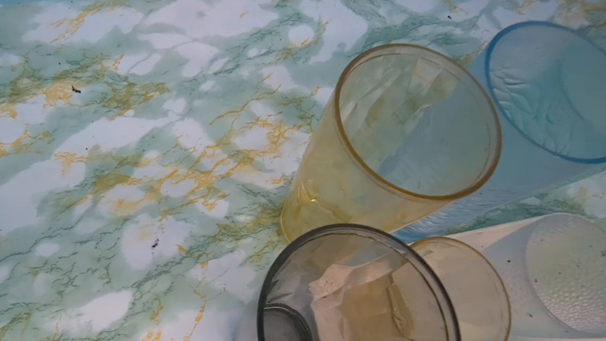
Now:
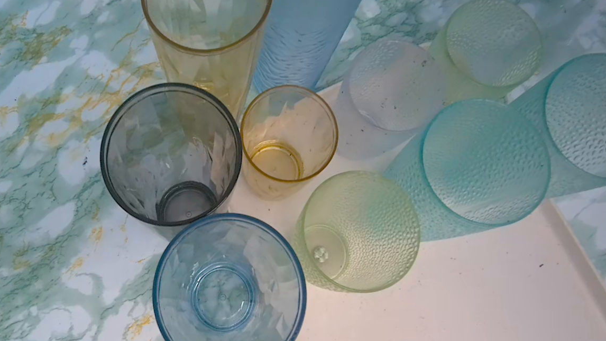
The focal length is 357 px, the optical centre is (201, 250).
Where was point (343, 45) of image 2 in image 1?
hidden
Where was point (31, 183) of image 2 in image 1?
[83, 253]
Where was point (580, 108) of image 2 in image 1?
out of view
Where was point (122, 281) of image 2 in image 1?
out of view
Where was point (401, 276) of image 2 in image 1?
out of view
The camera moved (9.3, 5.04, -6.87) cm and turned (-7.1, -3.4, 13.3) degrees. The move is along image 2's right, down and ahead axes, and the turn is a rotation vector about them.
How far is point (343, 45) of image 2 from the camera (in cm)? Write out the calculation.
Same point in image 1: hidden, so can't triangulate
Estimated depth ≈ 36.8 cm
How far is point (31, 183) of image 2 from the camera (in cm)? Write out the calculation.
Same point in image 1: (83, 253)
Lens distortion: small
Corrected for the turn = (83, 253) rotated by (7.1, 3.4, -13.3) degrees = (104, 234)
Parallax in x = 104 - 31 = 73 px
Pixels from centre = 104 - 201 = -97 px
Depth = (focal length × move right - pixels from centre × move ahead) / parallax = (357 × 9.3 - (-97) × (-6.87)) / 73 = (3320.1 - 666.39) / 73 = 2653.71 / 73 = 36.4 cm
